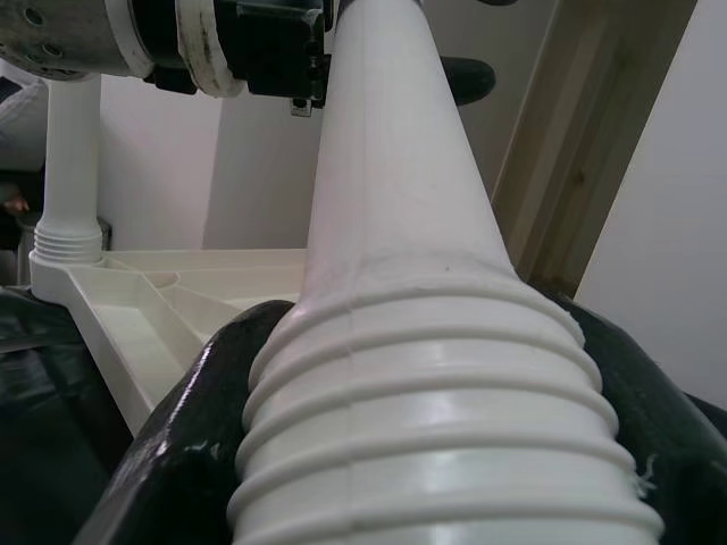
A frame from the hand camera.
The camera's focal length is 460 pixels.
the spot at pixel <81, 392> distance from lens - 34.5 cm
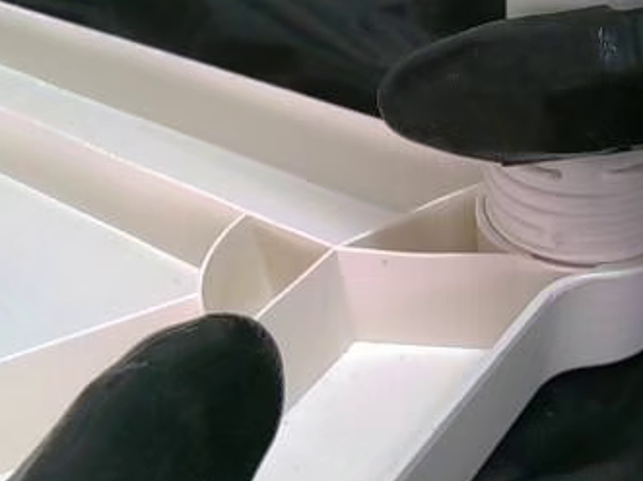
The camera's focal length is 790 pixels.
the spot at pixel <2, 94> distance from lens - 37.1 cm
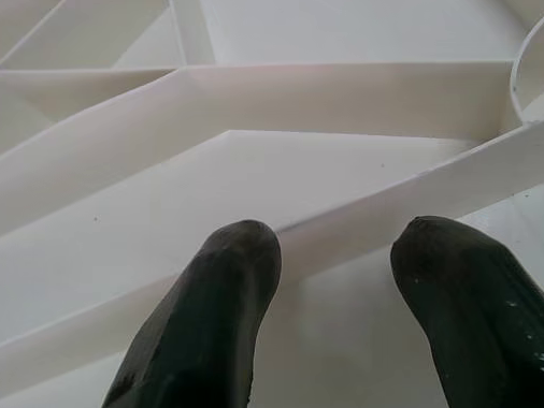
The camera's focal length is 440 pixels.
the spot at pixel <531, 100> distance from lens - 12.3 cm
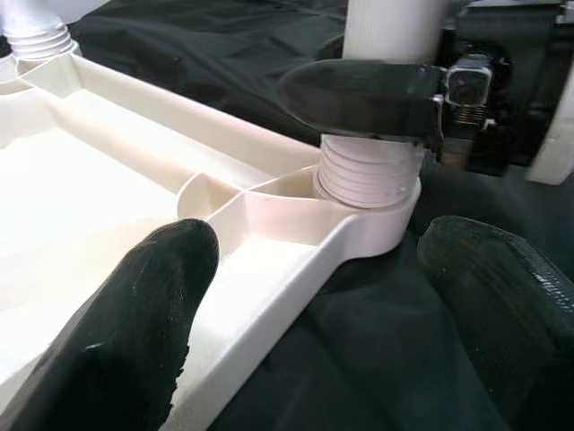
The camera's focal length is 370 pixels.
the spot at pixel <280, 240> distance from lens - 20.7 cm
